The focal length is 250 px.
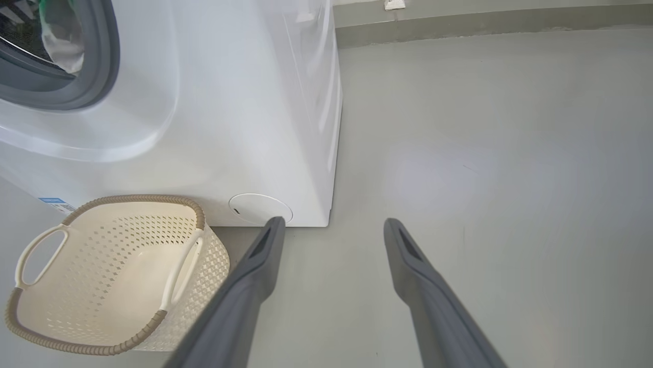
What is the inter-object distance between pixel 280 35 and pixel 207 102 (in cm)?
9.5

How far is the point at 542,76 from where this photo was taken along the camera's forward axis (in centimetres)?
62.4

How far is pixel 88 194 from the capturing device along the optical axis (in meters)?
0.405

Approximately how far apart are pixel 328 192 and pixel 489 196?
28.2cm

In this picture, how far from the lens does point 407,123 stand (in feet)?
1.934

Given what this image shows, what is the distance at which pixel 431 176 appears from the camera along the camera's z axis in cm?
47.9

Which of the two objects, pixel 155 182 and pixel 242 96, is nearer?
pixel 242 96

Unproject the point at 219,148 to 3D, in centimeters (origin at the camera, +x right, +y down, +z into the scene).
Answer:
(-12.6, -4.0, 29.1)

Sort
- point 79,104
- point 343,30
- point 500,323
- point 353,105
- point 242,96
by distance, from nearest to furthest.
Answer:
point 242,96, point 79,104, point 500,323, point 353,105, point 343,30

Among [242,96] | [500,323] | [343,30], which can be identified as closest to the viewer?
[242,96]

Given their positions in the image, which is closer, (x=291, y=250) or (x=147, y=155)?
(x=147, y=155)

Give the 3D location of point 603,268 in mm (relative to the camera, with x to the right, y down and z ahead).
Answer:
(388, 120, 329)

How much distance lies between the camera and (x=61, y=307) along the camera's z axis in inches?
13.97

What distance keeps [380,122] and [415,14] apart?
454 millimetres

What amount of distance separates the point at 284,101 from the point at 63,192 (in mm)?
460

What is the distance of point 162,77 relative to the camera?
0.239m

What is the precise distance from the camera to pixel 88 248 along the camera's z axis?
1.326 ft

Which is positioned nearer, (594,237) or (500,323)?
(500,323)

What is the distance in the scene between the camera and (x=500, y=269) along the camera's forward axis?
0.354 m

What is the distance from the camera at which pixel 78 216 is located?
388 millimetres

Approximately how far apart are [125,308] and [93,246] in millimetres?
121

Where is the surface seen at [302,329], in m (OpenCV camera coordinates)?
(-0.034, 0.205, 0.346)
